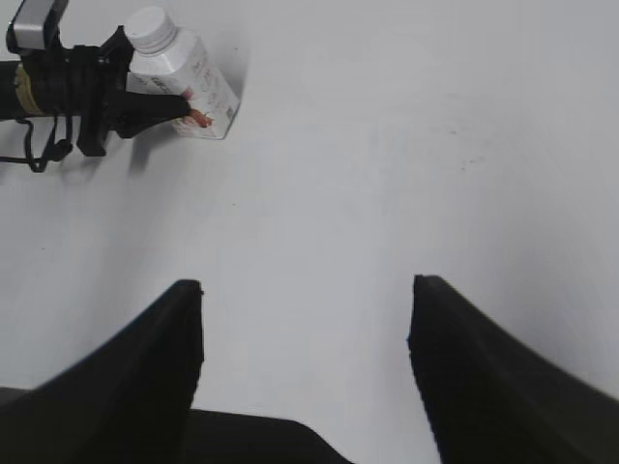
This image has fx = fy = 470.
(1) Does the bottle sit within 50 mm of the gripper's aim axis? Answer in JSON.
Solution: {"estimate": false}
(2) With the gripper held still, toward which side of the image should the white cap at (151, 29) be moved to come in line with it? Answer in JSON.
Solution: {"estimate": "right"}
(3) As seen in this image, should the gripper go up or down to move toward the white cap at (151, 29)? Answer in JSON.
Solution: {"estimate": "up"}
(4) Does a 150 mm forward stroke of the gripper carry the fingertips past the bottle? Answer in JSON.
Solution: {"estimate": false}
